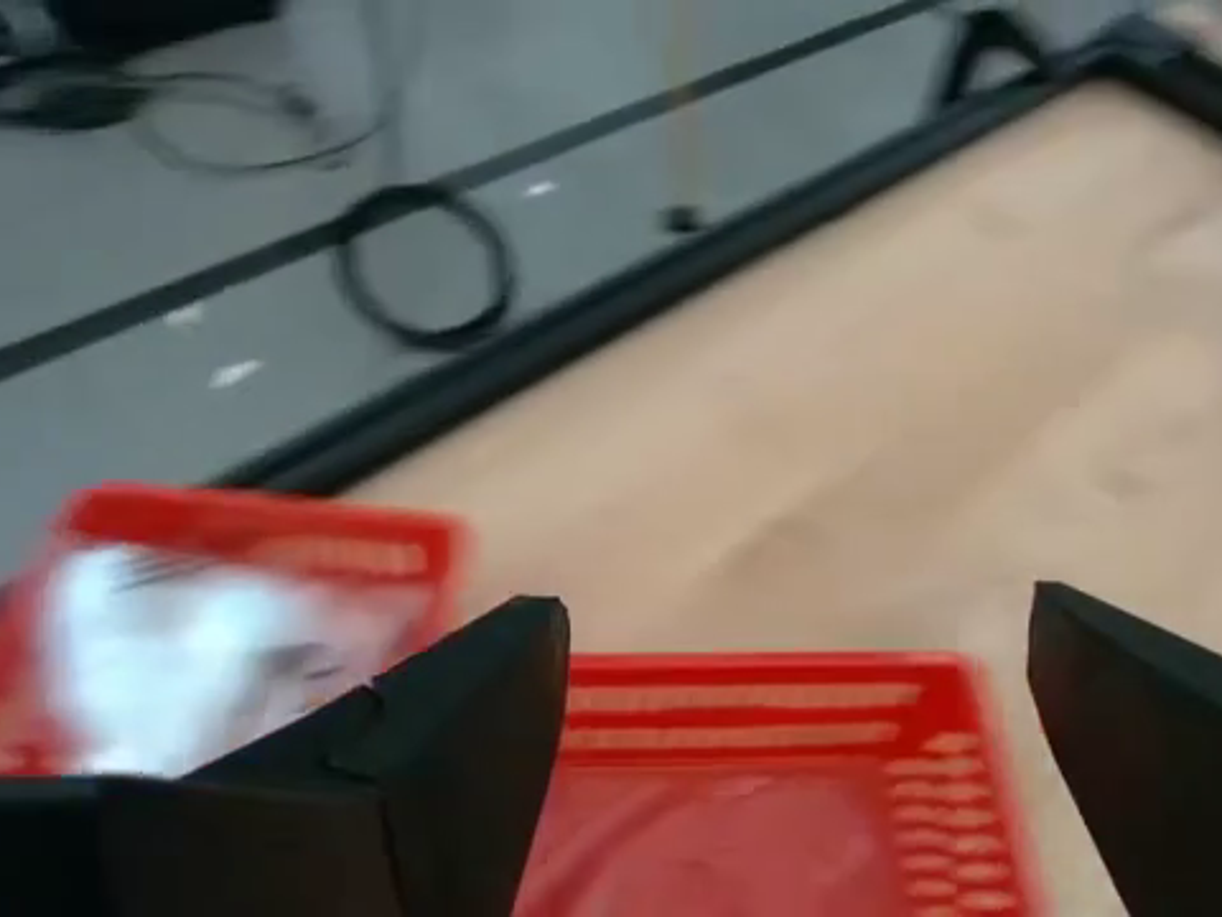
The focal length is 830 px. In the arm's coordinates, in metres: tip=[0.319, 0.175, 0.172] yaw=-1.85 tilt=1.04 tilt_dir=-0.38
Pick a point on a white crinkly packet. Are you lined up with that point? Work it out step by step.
White crinkly packet: pixel (154, 650)
Going straight down, the gripper lands at: (665, 895)
Gap right in the picture ≈ -0.123 m
Gap up in the picture ≈ 0.028 m
Picture right, in the arm's axes = (cos(yaw), sin(yaw)) = (cos(-1.85), sin(-1.85)) = (-0.276, -0.961)
Picture up, in the arm's axes = (-sin(yaw), cos(yaw)) = (0.961, -0.276)
Move = gap right * picture right + gap up * picture up = -0.123 * (-0.276, -0.961) + 0.028 * (0.961, -0.276) = (0.061, 0.110) m
New position = tip + move = (0.319, 0.175) + (0.061, 0.110) = (0.380, 0.285) m
Distance to move = sqrt(0.061^2 + 0.110^2) = 0.126 m
Lined up (within 0.02 m)? 0.126 >= 0.02, so no
